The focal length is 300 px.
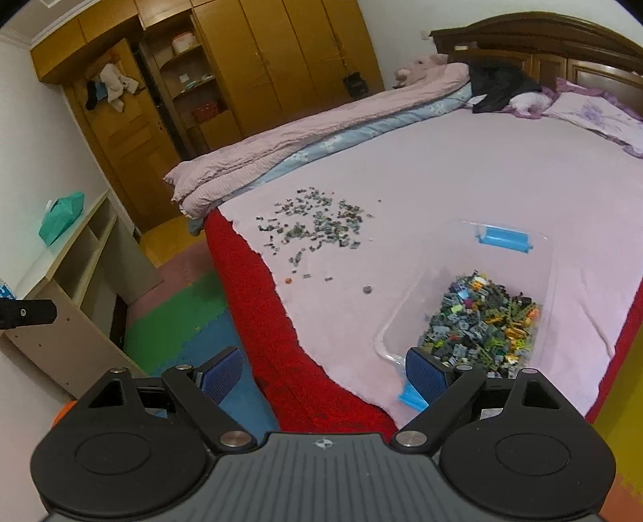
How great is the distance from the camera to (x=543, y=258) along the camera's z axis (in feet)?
1.24

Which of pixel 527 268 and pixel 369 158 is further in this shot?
pixel 369 158

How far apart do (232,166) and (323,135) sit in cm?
45.9

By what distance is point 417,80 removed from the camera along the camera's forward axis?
69.23 inches

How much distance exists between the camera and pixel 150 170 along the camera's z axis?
8.034 ft

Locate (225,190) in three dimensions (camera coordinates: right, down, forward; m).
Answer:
(-0.442, -0.395, 1.228)

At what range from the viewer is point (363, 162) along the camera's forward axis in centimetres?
114.7

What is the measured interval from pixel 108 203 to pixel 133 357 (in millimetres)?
946

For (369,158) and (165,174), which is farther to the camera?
(165,174)

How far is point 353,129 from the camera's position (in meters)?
1.36

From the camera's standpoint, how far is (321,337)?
1.854 ft

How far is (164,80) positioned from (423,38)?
8.231 feet

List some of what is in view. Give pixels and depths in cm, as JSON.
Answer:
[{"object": "bed", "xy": [461, 176], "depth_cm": 85.5}, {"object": "bricks", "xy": [314, 224], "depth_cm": 86.3}, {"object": "bin", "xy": [406, 317], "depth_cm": 41.3}]

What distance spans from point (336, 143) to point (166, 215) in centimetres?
224.9

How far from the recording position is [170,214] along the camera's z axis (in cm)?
278.6

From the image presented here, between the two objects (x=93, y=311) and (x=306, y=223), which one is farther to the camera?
(x=93, y=311)

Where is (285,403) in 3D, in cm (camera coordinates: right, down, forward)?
(-7.0, 21.5, 48.7)

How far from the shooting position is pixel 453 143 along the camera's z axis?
3.547ft
